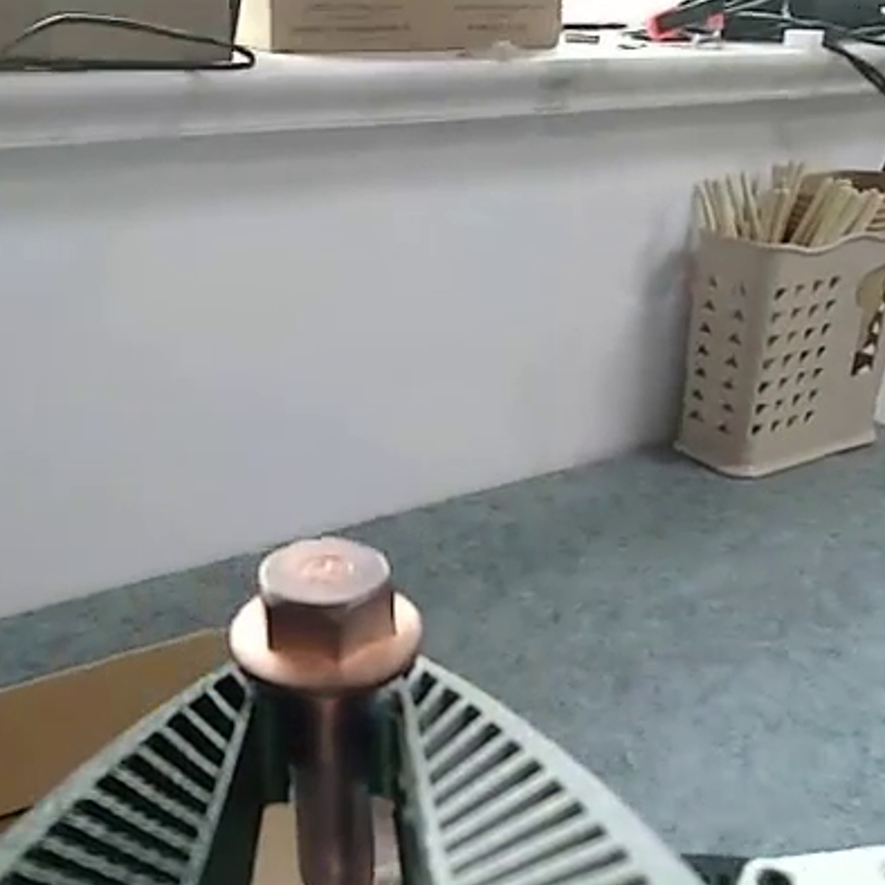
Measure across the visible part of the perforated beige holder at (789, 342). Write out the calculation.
True span: about 15.5 cm
Edges: (784, 467), (806, 250)
Span in pixels = sqrt((806 - 784)^2 + (467 - 250)^2) = 218 px
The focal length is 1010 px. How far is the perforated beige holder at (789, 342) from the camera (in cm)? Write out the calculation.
Depth = focal length * true span / span in pixels = 1010 * 15.5 / 218 = 71.8 cm
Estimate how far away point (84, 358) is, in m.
0.51
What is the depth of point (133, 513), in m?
0.56
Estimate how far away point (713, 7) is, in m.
0.66
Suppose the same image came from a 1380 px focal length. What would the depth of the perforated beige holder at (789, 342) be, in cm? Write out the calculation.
Depth = focal length * true span / span in pixels = 1380 * 15.5 / 218 = 98.1 cm
